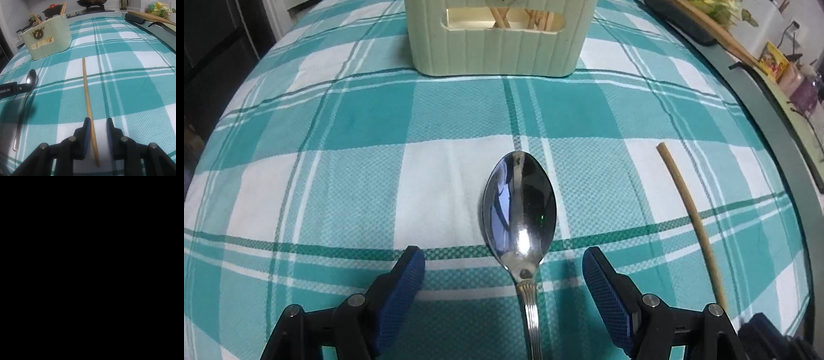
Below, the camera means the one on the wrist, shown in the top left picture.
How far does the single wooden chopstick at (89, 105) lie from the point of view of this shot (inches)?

6.0 inches

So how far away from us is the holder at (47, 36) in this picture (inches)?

10.3 inches

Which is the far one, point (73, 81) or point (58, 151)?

Point (73, 81)

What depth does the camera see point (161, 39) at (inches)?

9.7 inches

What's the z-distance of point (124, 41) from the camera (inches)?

11.2 inches

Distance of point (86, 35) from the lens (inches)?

14.9 inches

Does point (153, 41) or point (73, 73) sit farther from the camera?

Point (153, 41)

